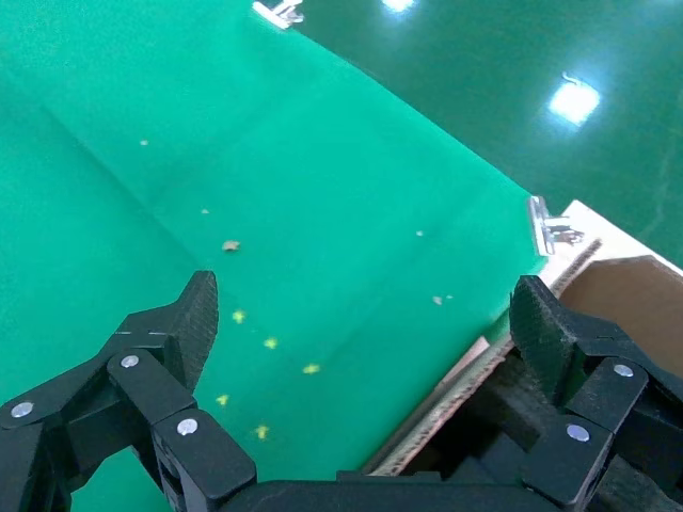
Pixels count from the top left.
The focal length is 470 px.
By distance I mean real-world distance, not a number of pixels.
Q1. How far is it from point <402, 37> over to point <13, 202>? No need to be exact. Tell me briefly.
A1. approx 538 millimetres

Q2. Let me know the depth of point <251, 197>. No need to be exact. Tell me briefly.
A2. Estimated at 542 millimetres.

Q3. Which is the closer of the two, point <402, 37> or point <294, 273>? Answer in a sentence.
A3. That would be point <294, 273>.

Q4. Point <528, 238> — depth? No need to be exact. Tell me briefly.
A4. 496 millimetres from the camera.

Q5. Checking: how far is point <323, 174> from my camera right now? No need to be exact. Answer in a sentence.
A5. Its depth is about 544 millimetres.

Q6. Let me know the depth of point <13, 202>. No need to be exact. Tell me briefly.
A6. Close to 571 millimetres.

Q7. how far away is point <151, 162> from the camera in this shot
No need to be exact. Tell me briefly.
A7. Maybe 574 millimetres.

